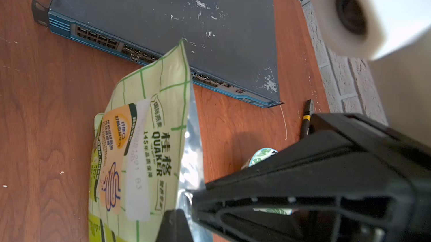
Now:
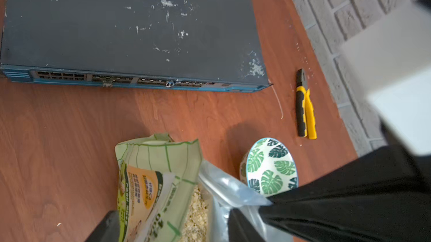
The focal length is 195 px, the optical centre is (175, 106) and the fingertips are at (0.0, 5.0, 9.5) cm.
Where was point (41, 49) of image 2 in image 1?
[87, 8]
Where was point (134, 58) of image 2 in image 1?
[164, 41]
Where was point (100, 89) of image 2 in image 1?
[126, 62]
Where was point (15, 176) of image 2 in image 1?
[33, 115]
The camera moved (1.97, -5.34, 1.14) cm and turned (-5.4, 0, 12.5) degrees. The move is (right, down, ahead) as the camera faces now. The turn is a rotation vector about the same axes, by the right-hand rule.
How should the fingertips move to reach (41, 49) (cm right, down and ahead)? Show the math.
In image 1: (87, 8)
Lens distortion: small, but non-square pixels can throw off triangulation
Depth by eye: about 24.4 cm
Right of the camera: about -16.8 cm
Down from the camera: about -6.7 cm
Offset = (right, down, depth) - fingertips = (-16.8, -6.7, 24.4) - (0.0, 5.0, 9.5) = (-16.8, -11.7, 14.9) cm
Between the fingers? no
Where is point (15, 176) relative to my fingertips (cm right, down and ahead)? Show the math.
In image 1: (33, 115)
Lens distortion: small, but non-square pixels can throw off triangulation
Depth by eye: about 23.8 cm
Right of the camera: about -19.7 cm
Down from the camera: about 8.1 cm
Offset = (right, down, depth) - fingertips = (-19.7, 8.1, 23.8) - (0.0, 5.0, 9.5) = (-19.7, 3.1, 14.3) cm
Between the fingers? no
